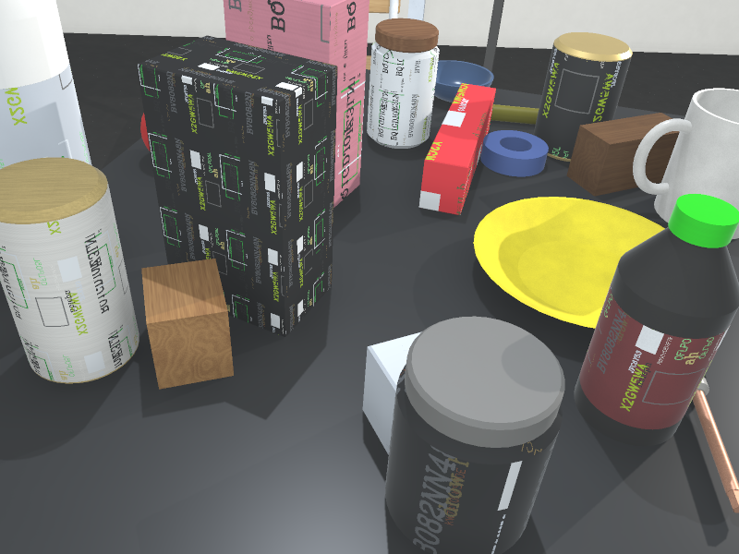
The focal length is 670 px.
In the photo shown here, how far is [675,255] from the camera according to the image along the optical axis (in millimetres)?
333

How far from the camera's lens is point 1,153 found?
1.314 feet

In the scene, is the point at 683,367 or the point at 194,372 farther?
the point at 194,372

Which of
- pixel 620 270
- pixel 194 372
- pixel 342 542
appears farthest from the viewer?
pixel 194 372

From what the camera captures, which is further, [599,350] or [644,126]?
[644,126]

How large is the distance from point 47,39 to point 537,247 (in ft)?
1.236

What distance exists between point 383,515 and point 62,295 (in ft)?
0.681

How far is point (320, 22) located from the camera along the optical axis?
478mm

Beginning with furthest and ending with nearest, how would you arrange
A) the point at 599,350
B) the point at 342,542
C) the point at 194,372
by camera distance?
the point at 194,372
the point at 599,350
the point at 342,542

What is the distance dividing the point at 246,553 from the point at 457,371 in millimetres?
140

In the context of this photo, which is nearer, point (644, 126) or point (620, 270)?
point (620, 270)

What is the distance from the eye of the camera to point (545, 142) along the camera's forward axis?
669 millimetres

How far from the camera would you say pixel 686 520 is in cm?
35.3

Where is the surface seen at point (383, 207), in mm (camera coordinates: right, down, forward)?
(13, -62, 589)

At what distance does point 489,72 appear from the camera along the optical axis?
2.600ft

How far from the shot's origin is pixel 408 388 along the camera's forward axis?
0.952ft

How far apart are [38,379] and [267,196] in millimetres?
180

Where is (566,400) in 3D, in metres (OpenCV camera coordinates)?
(0.123, 0.077, 0.416)

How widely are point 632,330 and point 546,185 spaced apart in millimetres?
310

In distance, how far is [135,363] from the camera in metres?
0.421

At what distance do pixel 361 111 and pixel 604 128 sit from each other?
23.1 cm

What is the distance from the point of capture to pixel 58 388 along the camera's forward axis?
40.1 cm

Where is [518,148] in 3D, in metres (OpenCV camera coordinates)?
(0.152, -0.131, 0.680)
